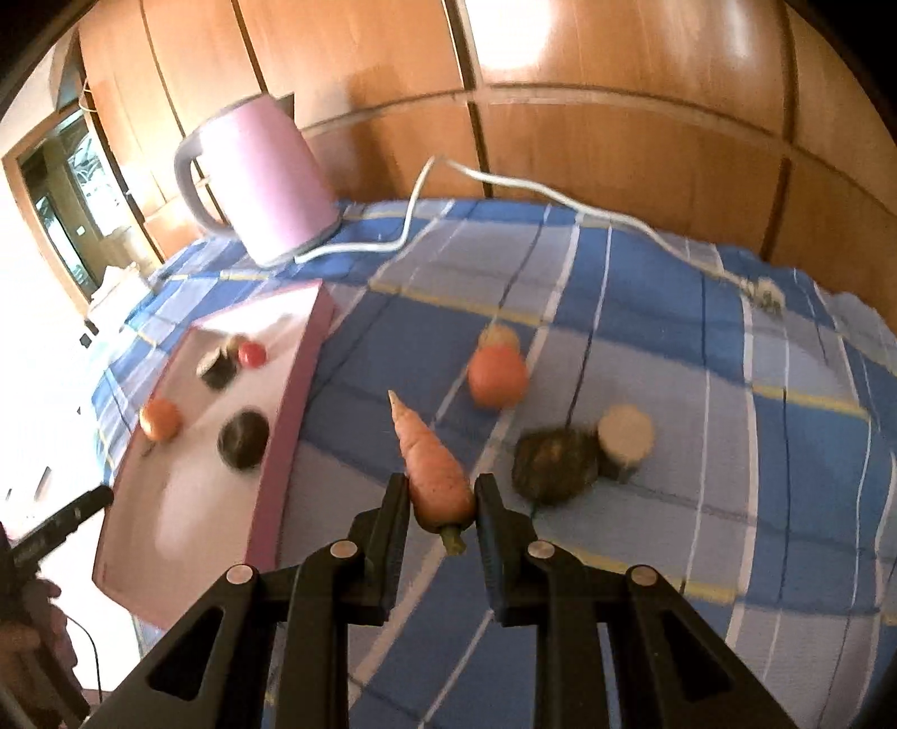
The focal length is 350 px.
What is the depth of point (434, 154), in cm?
38.7
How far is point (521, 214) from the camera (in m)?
0.35
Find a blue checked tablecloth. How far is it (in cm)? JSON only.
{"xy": [644, 313], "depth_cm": 23.3}
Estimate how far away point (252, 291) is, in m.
0.37
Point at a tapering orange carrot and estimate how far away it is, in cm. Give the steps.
Location: (431, 468)
Endpoints: (407, 476), (459, 464)
Size in the image = sqrt((459 - 407)^2 + (476 - 464)^2) = 53 px
Physical size ≈ 1.8 cm
Distance from the camera = focal length * physical size / size in the image = 350 * 1.8 / 53 = 11.9 cm
